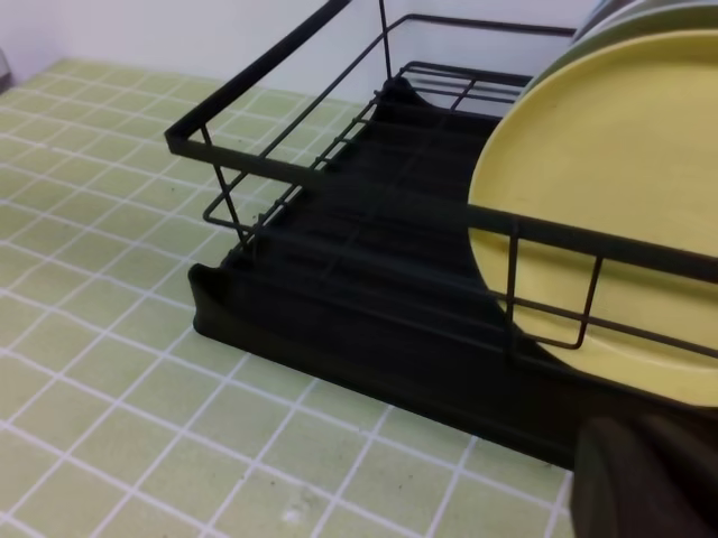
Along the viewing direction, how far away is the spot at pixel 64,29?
30.2 inches.
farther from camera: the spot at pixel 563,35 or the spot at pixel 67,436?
The spot at pixel 563,35.
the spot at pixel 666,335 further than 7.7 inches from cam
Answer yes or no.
Yes.
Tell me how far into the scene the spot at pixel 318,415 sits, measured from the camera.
14.6 inches.
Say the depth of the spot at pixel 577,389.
14.2 inches.
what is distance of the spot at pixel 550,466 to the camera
13.4 inches.
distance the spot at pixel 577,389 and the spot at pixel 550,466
1.8 inches.
